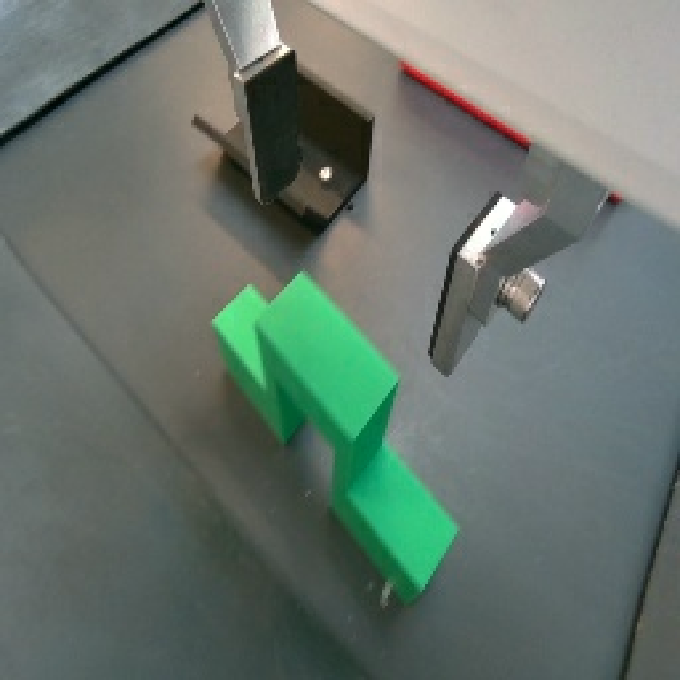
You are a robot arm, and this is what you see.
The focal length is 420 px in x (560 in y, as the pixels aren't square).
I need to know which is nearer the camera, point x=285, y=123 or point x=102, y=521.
Point x=285, y=123.
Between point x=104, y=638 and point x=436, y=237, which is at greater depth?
Point x=436, y=237.
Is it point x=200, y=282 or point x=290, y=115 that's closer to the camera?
Point x=290, y=115.
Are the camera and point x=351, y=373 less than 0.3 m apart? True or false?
True.
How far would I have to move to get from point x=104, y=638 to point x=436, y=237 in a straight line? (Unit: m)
Approximately 0.294 m.
